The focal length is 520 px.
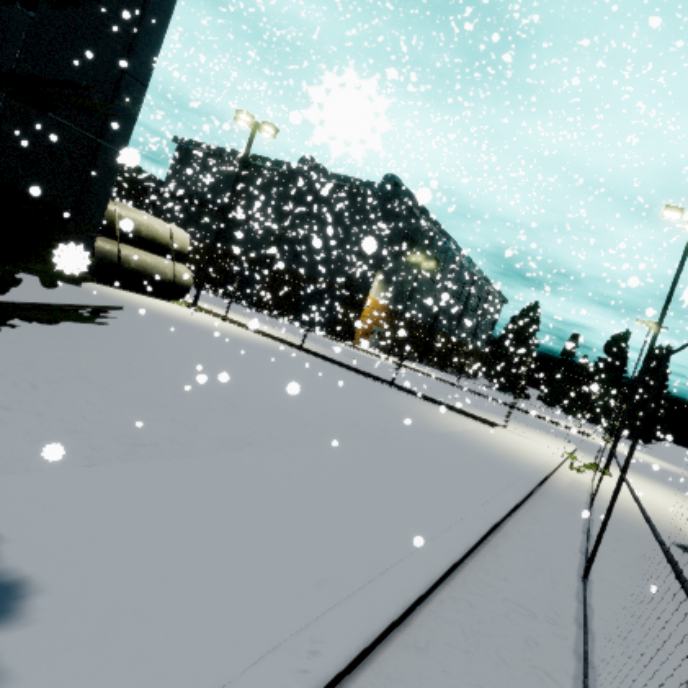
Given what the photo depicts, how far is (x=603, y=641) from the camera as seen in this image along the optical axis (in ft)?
15.4

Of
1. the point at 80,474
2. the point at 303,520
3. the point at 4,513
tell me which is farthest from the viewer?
the point at 303,520

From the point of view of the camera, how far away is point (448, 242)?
2460 inches

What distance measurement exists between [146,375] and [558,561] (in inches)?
292

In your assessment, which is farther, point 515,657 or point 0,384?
point 0,384

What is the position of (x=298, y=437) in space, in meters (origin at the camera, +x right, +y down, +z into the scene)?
(-0.70, 1.57, 8.81)

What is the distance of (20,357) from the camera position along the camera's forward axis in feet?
27.1

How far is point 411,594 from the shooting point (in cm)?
410

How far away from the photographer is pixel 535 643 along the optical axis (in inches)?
169

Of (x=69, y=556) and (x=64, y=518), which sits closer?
(x=69, y=556)

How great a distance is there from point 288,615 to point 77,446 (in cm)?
318

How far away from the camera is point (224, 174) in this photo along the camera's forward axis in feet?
204

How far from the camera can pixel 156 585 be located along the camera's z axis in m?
3.34

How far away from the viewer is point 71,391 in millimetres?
7366

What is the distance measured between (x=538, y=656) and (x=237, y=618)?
8.42 feet

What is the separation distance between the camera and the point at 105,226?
24.5 m

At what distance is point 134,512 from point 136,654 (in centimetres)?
160

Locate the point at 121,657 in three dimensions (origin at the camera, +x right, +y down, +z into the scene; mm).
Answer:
(-1071, 1551, 2693)

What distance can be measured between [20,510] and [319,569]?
2.10m

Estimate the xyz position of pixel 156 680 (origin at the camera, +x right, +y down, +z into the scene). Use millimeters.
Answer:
(-882, 1623, 2604)

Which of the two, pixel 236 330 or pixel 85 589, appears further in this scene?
pixel 236 330

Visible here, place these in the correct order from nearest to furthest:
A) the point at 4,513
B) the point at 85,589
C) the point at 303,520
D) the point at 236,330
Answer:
the point at 85,589 < the point at 4,513 < the point at 303,520 < the point at 236,330

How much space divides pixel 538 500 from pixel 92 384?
8.08 metres
